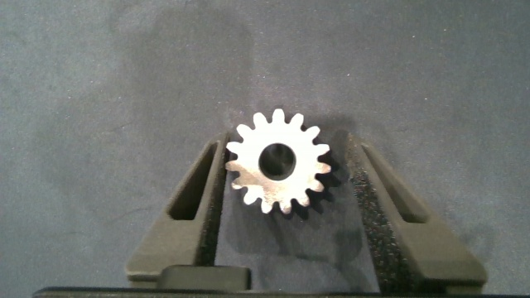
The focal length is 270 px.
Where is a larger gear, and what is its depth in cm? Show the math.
Pixel: (280, 187)
Edge pixels: (277, 201), (280, 109)
Size in the image = √((280 − 277)² + (201 − 109)²) = 92 px
Actual size ≈ 3.7 cm
Depth = focal length × actual size ÷ size in the image = 270 × 3.7 ÷ 92 = 10.9 cm
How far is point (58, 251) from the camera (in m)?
0.14
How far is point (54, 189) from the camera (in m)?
0.14
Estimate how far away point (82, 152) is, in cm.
13.8
